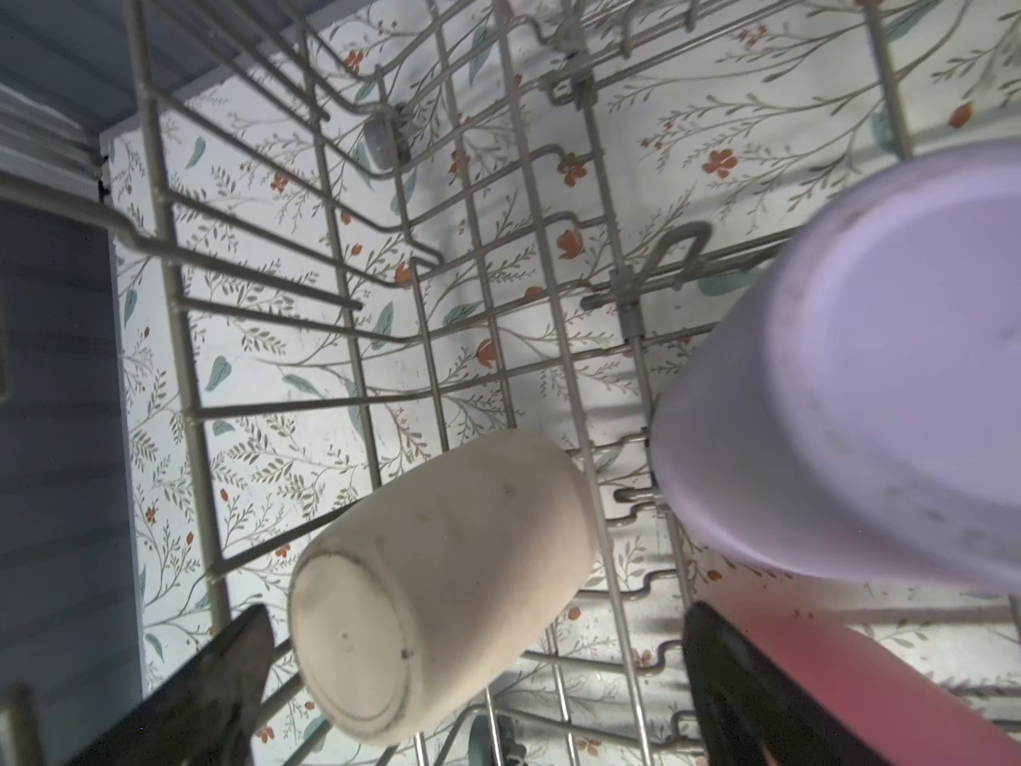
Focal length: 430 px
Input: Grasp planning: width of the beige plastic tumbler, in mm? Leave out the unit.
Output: 62
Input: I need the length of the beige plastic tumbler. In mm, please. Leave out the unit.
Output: 111
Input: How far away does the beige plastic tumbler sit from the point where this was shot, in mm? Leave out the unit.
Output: 111
